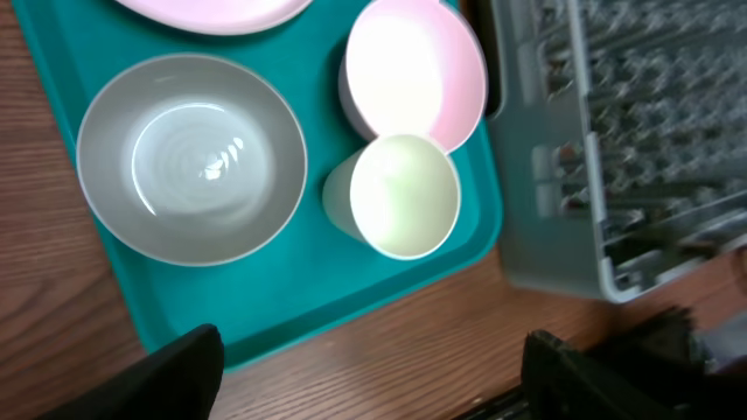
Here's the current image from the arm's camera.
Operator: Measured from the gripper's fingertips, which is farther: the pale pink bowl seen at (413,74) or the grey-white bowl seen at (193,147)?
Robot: pale pink bowl
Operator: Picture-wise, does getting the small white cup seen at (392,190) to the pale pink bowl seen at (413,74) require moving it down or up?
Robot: up
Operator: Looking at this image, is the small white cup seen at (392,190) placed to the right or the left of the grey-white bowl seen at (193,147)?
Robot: right
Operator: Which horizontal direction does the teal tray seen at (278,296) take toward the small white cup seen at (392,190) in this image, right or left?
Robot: right
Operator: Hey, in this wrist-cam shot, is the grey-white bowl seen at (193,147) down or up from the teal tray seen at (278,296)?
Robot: up
